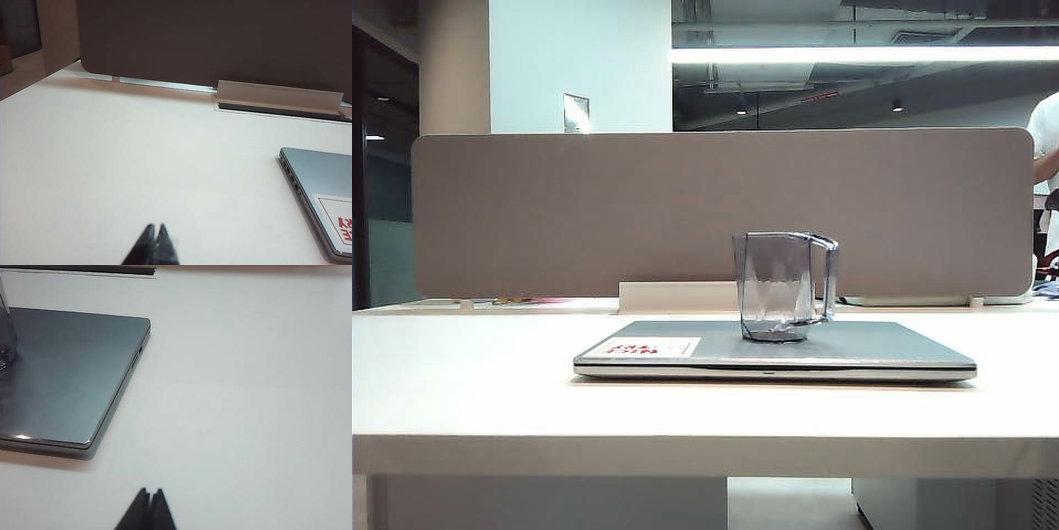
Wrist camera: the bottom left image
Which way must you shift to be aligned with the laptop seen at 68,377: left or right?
left
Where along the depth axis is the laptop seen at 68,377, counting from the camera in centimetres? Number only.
32
